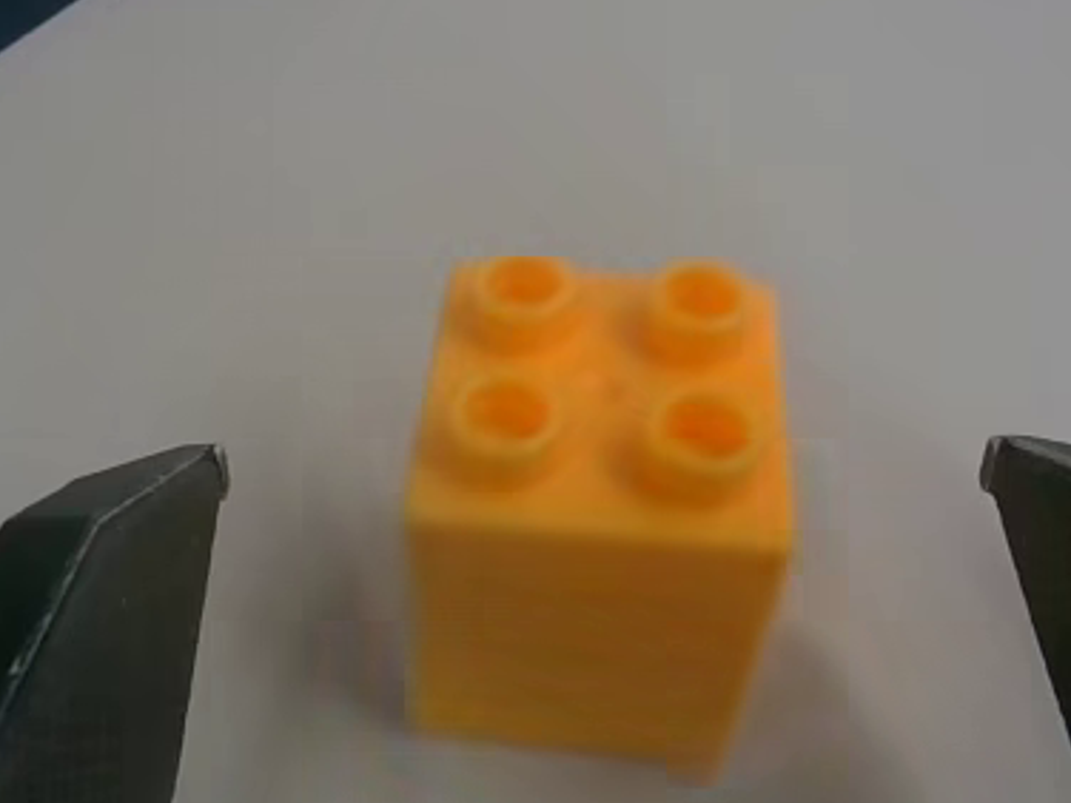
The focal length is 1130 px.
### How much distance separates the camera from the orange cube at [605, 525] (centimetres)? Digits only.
8.8

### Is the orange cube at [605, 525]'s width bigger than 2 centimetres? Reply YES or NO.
YES

